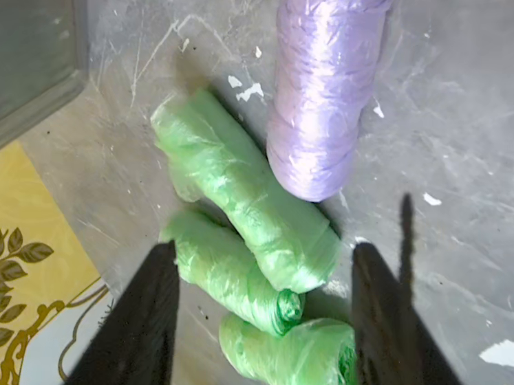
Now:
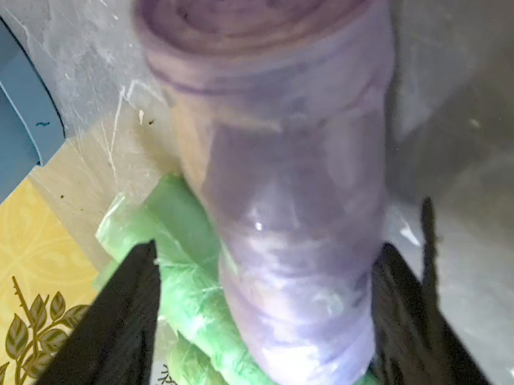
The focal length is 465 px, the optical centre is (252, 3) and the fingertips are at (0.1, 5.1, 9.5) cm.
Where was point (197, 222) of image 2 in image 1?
[223, 118]
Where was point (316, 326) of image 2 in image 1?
[328, 139]
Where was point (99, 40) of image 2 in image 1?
out of view
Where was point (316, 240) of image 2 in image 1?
[346, 75]
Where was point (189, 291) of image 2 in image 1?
[216, 160]
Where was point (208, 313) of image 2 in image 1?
[229, 175]
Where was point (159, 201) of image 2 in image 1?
[197, 100]
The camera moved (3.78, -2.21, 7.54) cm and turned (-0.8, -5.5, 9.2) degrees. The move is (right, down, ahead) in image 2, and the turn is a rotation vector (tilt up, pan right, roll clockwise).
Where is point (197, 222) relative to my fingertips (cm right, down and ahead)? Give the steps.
Match in image 1: (223, 118)
Lens distortion: small
Corrected for the turn = (223, 118) rotated by (0.8, 5.5, -9.2) degrees = (286, 111)
Disparity in y = 111 - 222 = -111 px
Pixels from centre = 111 - 3 = 108 px
Depth = (focal length * move down - pixels from centre * move ahead) / disparity = (465 * (-2.21) - 108 * 7.54) / (-111) = (-1027.65 - 814.32) / (-111) = -1841.97 / (-111) = 16.6 cm
Right of the camera ~ -2.0 cm
Down from the camera ~ 7.3 cm
From the fingertips = (right, down, depth) - fingertips = (-2.0, 7.3, 16.6) - (0.1, 5.1, 9.5) = (-2.1, 2.2, 7.1) cm
Between the fingers? no
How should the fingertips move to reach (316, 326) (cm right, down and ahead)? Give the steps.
Match in image 1: (328, 139)
Lens distortion: small
Corrected for the turn = (328, 139) rotated by (0.8, 5.5, -9.2) degrees = (395, 117)
Disparity in y = 117 - 326 = -209 px
Pixels from centre = 117 - 3 = 114 px
Depth = (focal length * move down - pixels from centre * move ahead) / disparity = (465 * (-2.21) - 114 * 7.54) / (-209) = (-1027.65 - 859.56) / (-209) = -1887.21 / (-209) = 9.0 cm
Right of the camera ~ 1.2 cm
Down from the camera ~ 5.9 cm
From the fingertips = (right, down, depth) - fingertips = (1.2, 5.9, 9.0) - (0.1, 5.1, 9.5) = (1.1, 0.8, -0.5) cm
Between the fingers? yes
